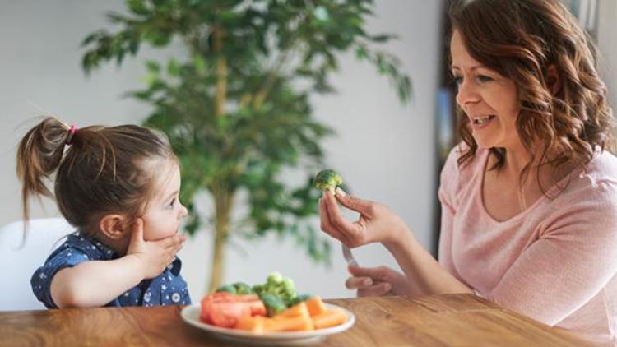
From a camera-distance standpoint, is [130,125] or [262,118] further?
[262,118]

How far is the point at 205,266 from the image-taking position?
3.67 metres

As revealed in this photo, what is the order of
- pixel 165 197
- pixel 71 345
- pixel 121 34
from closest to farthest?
pixel 71 345
pixel 165 197
pixel 121 34

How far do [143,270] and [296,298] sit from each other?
1.25ft

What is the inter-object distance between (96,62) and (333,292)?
4.65ft

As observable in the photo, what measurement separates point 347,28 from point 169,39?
2.10 ft

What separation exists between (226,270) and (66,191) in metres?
2.07

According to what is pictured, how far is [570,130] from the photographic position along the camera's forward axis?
179 centimetres

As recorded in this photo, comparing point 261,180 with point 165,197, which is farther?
point 261,180

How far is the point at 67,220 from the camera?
171cm

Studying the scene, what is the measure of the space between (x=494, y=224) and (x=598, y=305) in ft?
0.88

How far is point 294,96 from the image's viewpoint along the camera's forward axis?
3.47 meters

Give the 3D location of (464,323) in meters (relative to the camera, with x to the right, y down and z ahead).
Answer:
(0.24, 0.23, 1.38)

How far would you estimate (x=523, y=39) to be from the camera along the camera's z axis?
1761mm

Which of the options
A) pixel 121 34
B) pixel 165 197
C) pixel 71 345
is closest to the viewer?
pixel 71 345

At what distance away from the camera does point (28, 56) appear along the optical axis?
3381mm

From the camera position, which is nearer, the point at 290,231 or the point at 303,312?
the point at 303,312

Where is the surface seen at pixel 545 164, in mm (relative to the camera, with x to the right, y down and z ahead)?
(490, -18, 1870)

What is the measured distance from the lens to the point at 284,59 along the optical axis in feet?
11.5

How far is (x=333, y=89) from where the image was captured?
3.60 m

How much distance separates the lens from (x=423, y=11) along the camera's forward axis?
149 inches

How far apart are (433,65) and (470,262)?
1.97 metres

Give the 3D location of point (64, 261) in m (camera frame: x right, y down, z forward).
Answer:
(-0.41, 0.15, 1.53)
